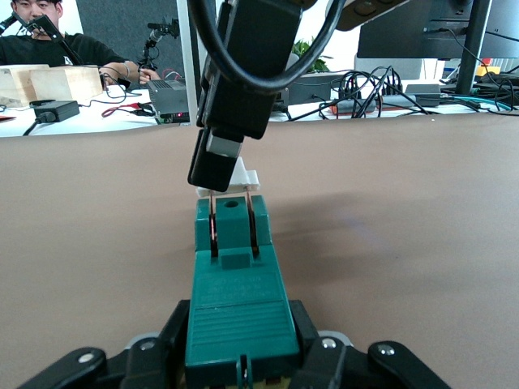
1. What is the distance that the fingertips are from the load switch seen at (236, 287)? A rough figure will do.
Around 3 centimetres to the load switch seen at (236, 287).
